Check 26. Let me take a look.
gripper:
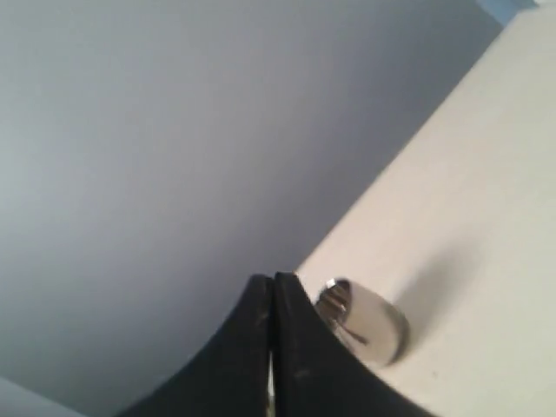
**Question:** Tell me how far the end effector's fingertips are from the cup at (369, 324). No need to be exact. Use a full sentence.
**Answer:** The Euclidean distance from the gripper fingertips to the cup at (369, 324) is 293 mm.

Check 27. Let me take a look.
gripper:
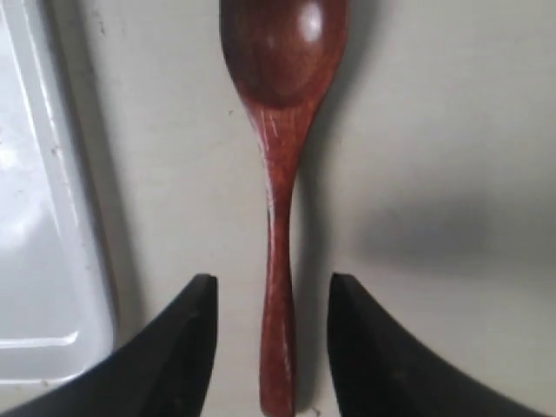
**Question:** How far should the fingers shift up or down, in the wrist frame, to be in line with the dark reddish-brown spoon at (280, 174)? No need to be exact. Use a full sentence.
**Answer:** In the wrist camera image, the vertical offset of the dark reddish-brown spoon at (280, 174) from the gripper's pointing line is 27 mm up.

